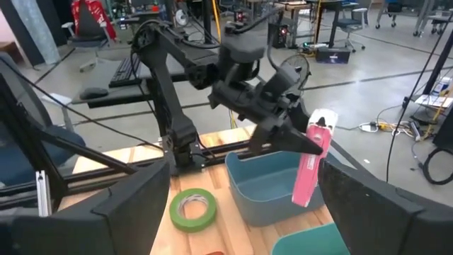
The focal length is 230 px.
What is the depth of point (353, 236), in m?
0.082
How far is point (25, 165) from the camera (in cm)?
140.4
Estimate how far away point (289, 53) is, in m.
4.732
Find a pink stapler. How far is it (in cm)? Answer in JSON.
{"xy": [323, 120], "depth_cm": 33.5}
